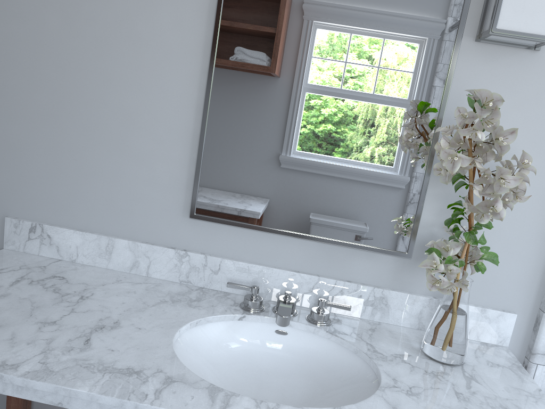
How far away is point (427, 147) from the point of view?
1364 millimetres

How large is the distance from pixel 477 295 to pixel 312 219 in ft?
1.84

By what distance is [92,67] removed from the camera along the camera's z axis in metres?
1.45

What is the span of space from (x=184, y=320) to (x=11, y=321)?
416 mm

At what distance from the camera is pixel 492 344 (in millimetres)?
1457

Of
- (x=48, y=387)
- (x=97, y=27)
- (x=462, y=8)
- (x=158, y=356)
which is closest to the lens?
(x=48, y=387)

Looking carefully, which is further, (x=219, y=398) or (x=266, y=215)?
(x=266, y=215)

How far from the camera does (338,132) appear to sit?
1384 millimetres

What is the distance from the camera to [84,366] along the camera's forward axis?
101 cm

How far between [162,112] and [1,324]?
73cm

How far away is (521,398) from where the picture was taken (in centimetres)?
117

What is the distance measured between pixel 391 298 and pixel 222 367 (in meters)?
0.56

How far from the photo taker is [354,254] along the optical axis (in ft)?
4.83

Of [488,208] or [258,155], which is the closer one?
[488,208]

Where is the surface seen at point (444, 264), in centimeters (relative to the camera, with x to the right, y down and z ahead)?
(43, 15, 118)

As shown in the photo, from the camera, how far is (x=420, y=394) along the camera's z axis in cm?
111

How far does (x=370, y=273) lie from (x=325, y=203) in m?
0.27

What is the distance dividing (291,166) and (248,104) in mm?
224

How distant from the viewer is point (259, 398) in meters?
1.25

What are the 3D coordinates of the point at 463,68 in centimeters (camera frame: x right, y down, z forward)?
(54, -38, 134)

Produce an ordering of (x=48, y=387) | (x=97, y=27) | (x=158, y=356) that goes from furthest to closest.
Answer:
(x=97, y=27) > (x=158, y=356) > (x=48, y=387)

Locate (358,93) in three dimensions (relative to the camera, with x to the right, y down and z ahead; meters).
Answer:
(0.25, -0.32, 1.36)
